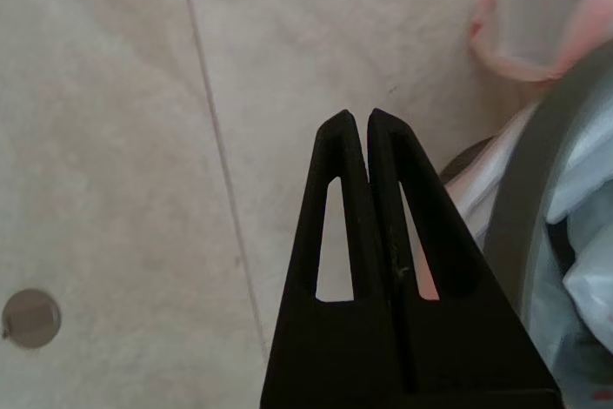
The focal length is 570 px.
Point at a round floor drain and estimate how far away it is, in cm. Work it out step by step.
Pixel: (32, 315)
Edge pixels: (31, 289), (31, 348)
Apparent span = 348 - 289 = 59 px
True span ≈ 6.1 cm
Distance = focal length * true span / apparent span = 570 * 6.1 / 59 = 58.9 cm
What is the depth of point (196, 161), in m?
0.58
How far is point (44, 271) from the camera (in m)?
0.58
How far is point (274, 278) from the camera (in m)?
0.58
